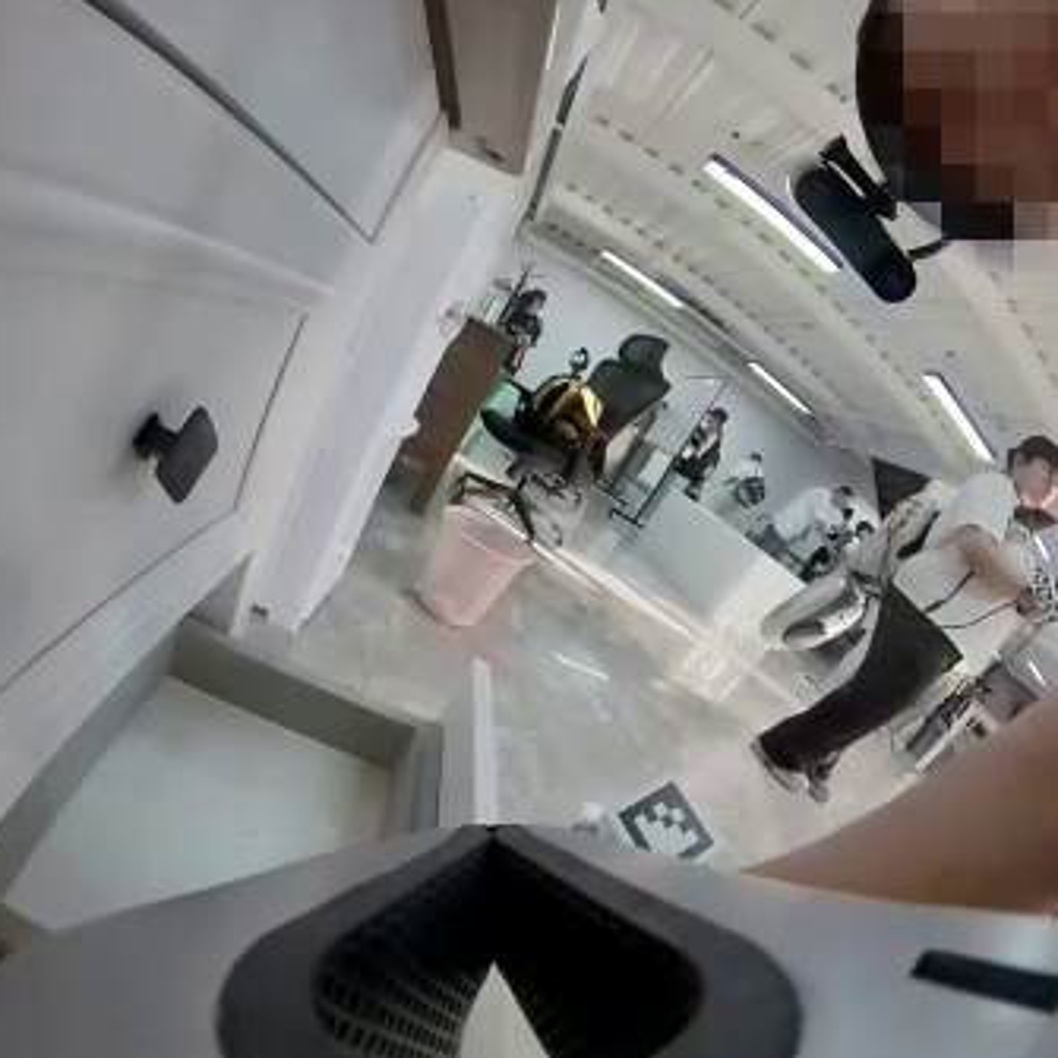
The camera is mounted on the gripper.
est. length of the pink bin ... 0.337 m
the pink bin at 475,557 ↔ the small dark knob at 181,450 distance ... 1.078 m
the pink bin breadth ... 0.219 m
depth reading for the pink bin ... 1.219 m
